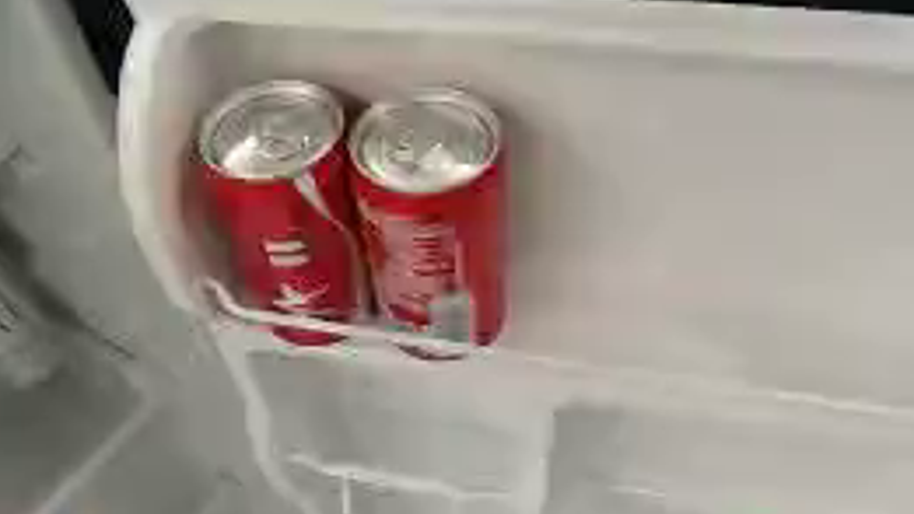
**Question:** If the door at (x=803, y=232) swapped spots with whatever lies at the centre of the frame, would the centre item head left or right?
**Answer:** right

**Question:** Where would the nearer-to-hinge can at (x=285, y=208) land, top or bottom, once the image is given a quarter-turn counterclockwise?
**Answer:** bottom

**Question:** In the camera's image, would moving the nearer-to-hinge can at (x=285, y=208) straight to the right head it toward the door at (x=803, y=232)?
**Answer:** yes

